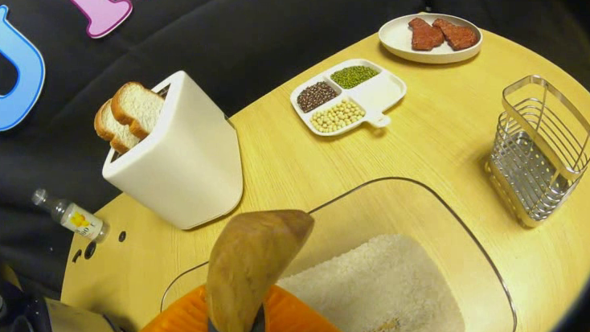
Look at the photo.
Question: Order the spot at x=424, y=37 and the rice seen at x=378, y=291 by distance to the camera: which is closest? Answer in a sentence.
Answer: Of the two, the spot at x=424, y=37 and the rice seen at x=378, y=291, the one nearest the camera is the rice seen at x=378, y=291.

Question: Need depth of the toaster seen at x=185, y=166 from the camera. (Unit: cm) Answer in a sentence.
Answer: From the lens, the toaster seen at x=185, y=166 is about 25.5 centimeters away.

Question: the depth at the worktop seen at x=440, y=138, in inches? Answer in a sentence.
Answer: The worktop seen at x=440, y=138 is at a depth of 10.9 inches.

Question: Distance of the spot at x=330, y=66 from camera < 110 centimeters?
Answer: Yes.

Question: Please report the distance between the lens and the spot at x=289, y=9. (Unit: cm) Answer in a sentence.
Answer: From the lens, the spot at x=289, y=9 is about 51.1 centimeters away.

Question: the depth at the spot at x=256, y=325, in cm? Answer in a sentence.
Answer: The camera is separated from the spot at x=256, y=325 by 8.1 centimeters.

